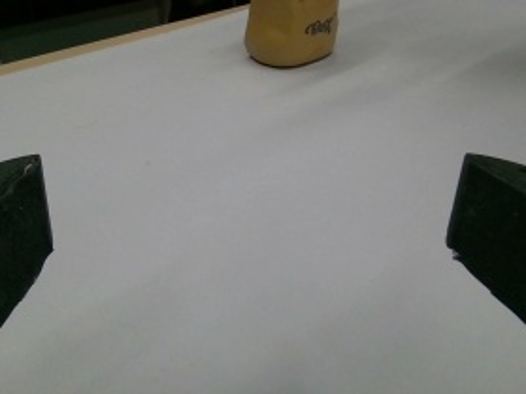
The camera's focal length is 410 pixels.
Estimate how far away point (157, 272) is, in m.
0.17
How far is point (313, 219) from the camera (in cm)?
19.9
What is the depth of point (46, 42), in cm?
157.0
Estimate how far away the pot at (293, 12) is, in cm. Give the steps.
Actual span ≈ 7.5 cm
Opposite edges: (251, 0), (337, 9)
Span in the image = sqrt((337 - 251)^2 + (9 - 0)^2) = 86 px
Distance = focal length * actual span / span in the image = 410 * 7.5 / 86 = 35.8 cm
